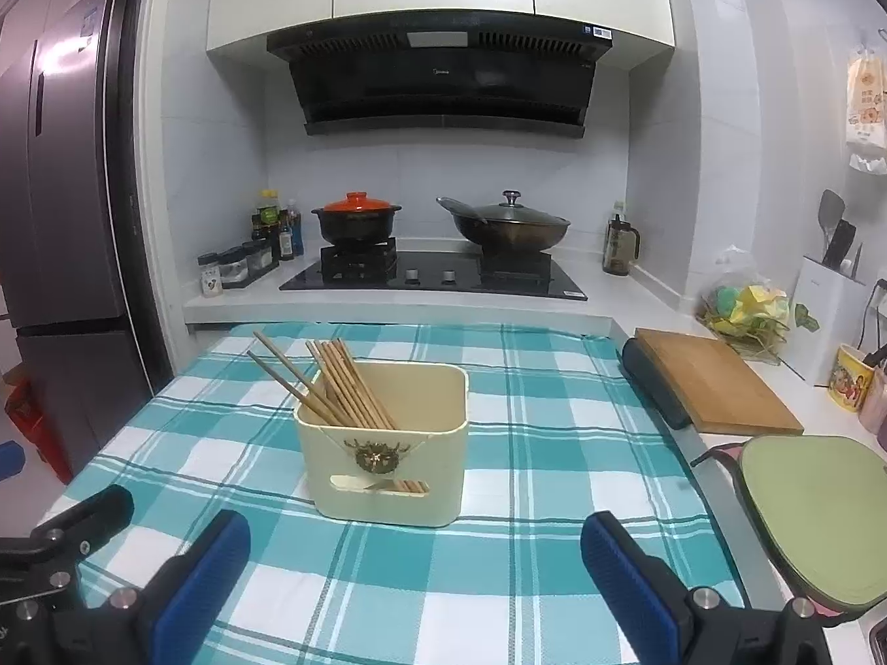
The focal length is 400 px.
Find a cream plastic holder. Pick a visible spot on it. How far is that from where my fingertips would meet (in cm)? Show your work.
Where the fingertips would meet: at (417, 503), depth: about 12.9 cm
Cream plastic holder: at (353, 467), depth: about 36.5 cm
Forward = object depth - fingertip depth = 36.5 - 12.9 = 23.6 cm
Right of the fingertips: about -5.7 cm
Down from the fingertips: about 3.2 cm
Total distance = sqrt(forward^2 + right^2 + down^2) = sqrt(23.6^2 + (-5.7)^2 + 3.2^2) = 24.5 cm
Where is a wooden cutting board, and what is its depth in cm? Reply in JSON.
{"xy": [723, 396], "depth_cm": 45.3}
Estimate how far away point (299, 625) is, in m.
0.297
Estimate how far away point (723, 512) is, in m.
0.337
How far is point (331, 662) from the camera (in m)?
0.270
